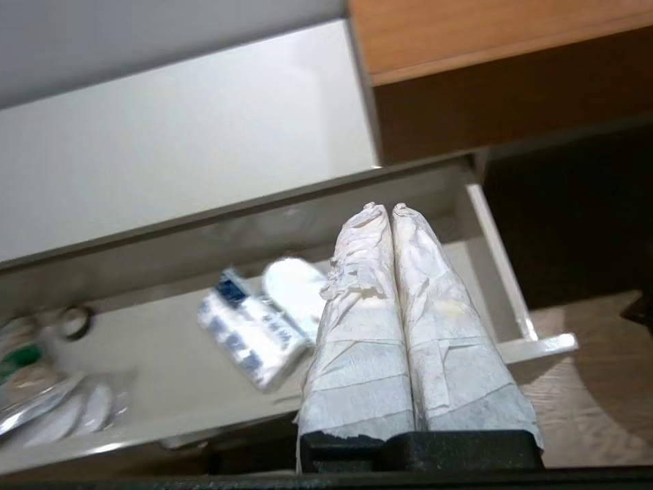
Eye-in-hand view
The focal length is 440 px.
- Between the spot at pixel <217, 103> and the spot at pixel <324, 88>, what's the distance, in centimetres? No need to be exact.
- About 16 cm.
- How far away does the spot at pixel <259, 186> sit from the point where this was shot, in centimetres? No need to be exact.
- About 60 cm.
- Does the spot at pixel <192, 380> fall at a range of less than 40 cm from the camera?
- No.
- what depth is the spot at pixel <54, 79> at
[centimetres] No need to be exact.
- About 85 cm.
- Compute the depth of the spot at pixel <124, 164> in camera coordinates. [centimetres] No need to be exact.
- About 65 cm.
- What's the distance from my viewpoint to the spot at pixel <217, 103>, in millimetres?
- About 667 mm.
